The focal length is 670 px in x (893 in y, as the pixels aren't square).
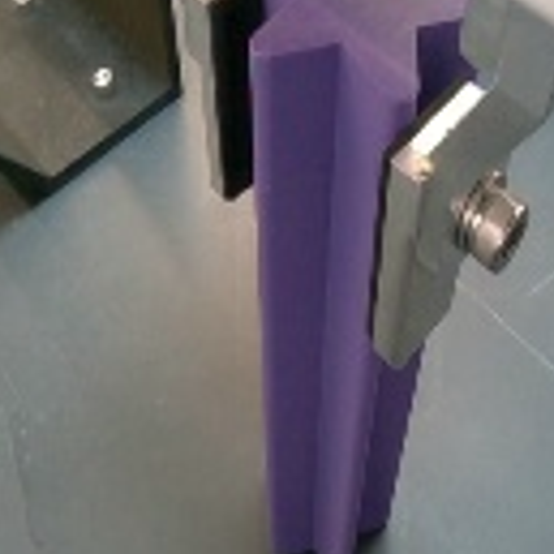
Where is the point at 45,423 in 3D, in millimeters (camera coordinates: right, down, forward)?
(-89, 42, 256)

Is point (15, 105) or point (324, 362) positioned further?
point (15, 105)

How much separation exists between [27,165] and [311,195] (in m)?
0.20

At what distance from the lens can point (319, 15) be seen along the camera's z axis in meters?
0.13

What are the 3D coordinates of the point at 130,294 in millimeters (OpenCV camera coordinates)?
(-62, 6, 287)

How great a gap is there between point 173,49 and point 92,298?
0.350ft

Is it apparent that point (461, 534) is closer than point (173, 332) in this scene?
Yes

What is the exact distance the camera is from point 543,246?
0.966 feet

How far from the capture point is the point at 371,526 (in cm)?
22.6

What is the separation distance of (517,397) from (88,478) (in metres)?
0.17

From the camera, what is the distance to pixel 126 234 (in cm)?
30.4

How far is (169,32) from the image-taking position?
32.9 cm

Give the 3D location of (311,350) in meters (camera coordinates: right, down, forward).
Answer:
(0.009, 0.014, 0.171)

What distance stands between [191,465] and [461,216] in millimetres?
157

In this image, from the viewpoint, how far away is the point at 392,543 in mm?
228

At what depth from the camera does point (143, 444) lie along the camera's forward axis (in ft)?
0.82

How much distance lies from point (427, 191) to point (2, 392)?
207 millimetres

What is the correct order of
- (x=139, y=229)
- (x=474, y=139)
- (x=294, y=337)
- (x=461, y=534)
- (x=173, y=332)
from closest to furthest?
(x=474, y=139) < (x=294, y=337) < (x=461, y=534) < (x=173, y=332) < (x=139, y=229)

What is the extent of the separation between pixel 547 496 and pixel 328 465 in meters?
0.10

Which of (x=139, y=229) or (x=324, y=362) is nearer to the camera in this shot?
(x=324, y=362)

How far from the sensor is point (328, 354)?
6.72 inches

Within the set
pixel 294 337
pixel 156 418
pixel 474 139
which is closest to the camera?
pixel 474 139

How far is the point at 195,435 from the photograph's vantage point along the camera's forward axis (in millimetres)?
251
